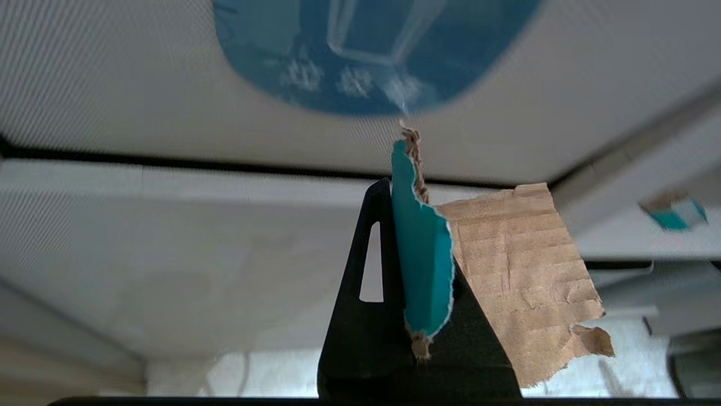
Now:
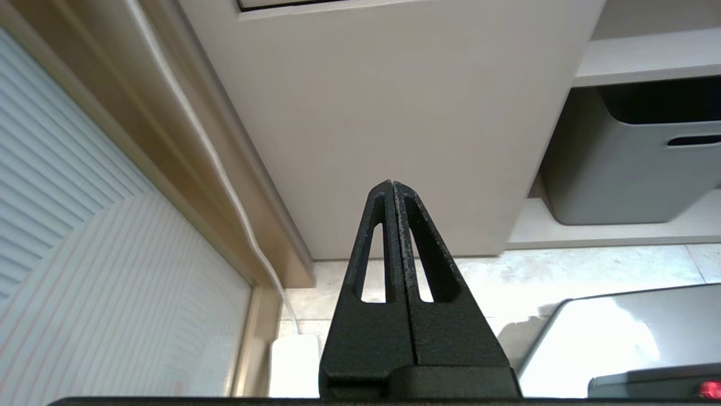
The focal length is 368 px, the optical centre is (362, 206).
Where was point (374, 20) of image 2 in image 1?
[288, 219]
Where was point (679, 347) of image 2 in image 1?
out of view
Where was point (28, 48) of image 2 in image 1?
out of view
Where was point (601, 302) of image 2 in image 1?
out of view
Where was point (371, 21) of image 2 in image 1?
[281, 220]
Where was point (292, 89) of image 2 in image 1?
[110, 273]
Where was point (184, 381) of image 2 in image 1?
out of view
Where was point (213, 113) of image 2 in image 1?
out of view
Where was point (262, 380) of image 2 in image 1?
out of view
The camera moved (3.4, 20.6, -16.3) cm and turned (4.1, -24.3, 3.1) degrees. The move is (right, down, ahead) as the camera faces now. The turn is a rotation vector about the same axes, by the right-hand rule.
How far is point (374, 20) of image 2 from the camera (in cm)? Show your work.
Match in image 1: (288, 219)
Lens distortion: small
Corrected for the turn = (288, 219) rotated by (-4.1, 24.3, -3.1) degrees = (448, 246)
Shift in y = 246 - 20 = 226 px
Pixels from centre = 246 - 206 = 40 px
Depth = (focal length · move down - pixels from centre · move ahead) / shift = (368 · 20.6 - 40 · (-16.3)) / 226 = (7580.8 - (-652)) / 226 = 8232.8 / 226 = 36.4 cm
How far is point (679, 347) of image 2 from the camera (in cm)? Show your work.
Match in image 1: out of view, so can't triangulate
Depth ≈ 42.2 cm
